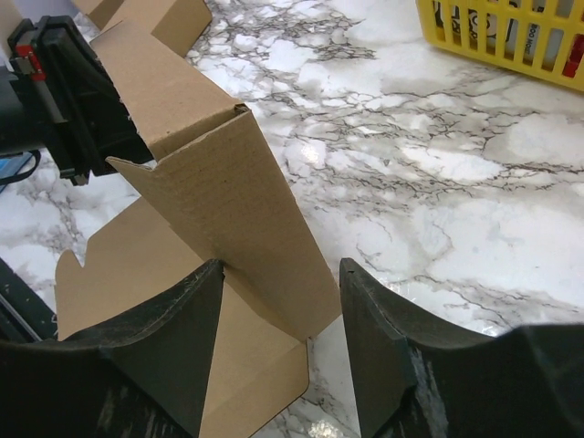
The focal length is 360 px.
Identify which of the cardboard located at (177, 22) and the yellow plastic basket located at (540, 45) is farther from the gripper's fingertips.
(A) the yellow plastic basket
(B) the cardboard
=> B
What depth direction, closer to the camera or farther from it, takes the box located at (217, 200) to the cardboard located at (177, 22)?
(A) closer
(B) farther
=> B
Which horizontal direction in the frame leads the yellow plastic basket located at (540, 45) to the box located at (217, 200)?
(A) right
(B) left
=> B
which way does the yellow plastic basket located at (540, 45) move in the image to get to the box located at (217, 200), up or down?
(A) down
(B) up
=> A
